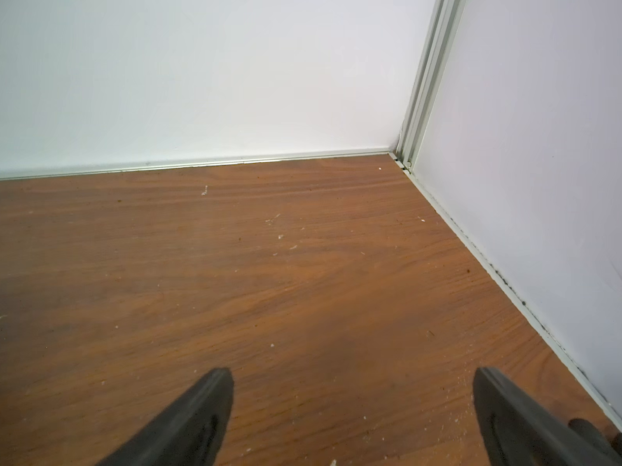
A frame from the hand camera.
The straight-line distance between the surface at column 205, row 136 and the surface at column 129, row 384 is 30 cm.
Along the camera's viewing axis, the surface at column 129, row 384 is 20 cm out.
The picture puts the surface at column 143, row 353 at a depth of 22 cm.
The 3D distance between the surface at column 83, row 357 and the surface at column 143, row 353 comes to 4 cm.
